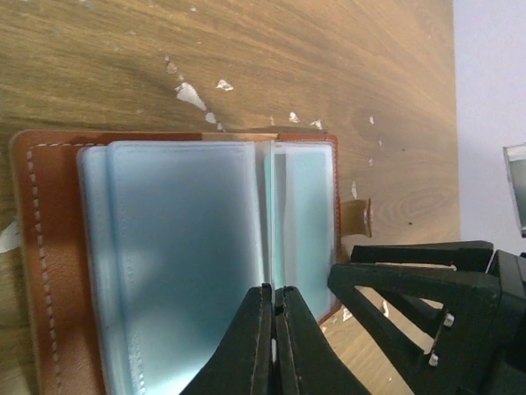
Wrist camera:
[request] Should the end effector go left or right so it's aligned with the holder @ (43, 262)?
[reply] left
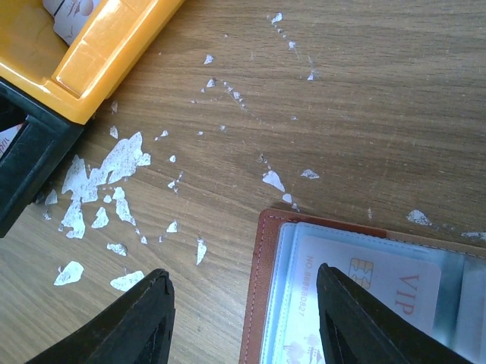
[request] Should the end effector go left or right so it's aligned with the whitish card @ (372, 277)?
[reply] right
